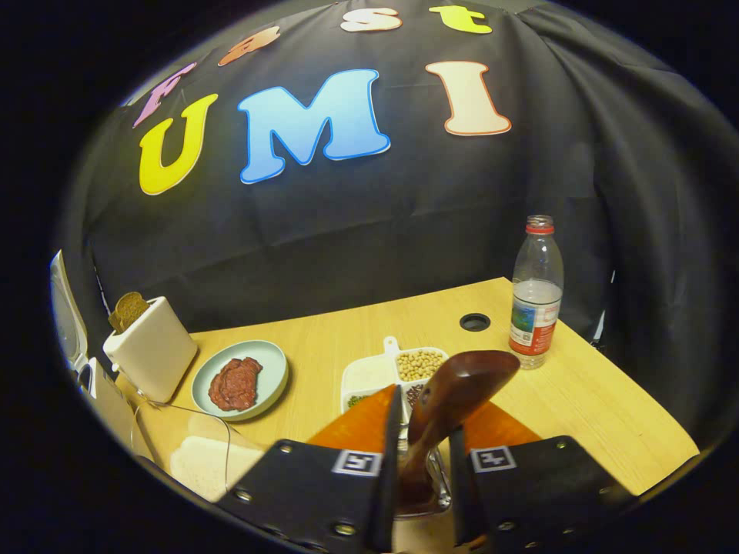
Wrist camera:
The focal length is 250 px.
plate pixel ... (274, 369)
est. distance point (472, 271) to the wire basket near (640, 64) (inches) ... Not found
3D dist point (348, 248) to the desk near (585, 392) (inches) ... 20
